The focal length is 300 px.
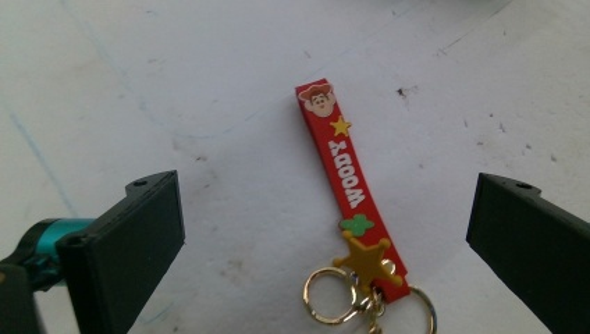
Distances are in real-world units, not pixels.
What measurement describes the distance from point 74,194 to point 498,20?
0.263 m

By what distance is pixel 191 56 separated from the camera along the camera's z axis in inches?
6.70

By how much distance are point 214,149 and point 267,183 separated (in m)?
0.032

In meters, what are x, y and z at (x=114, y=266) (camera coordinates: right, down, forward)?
(-0.036, 0.020, 0.060)

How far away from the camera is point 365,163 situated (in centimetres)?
15.5

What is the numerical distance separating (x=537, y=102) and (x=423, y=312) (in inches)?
5.42

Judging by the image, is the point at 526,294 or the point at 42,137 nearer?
the point at 526,294

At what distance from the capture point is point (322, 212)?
146mm

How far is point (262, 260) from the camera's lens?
5.40 inches

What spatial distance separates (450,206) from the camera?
0.493 feet

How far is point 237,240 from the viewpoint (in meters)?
0.139

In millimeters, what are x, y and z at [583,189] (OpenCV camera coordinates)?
(151, 12, 157)

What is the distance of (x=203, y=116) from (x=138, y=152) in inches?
1.45

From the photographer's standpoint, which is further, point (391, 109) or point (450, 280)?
point (391, 109)

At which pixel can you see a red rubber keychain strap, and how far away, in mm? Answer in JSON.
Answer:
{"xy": [347, 173], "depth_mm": 144}

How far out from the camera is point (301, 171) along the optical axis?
0.152m

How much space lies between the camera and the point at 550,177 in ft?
0.520
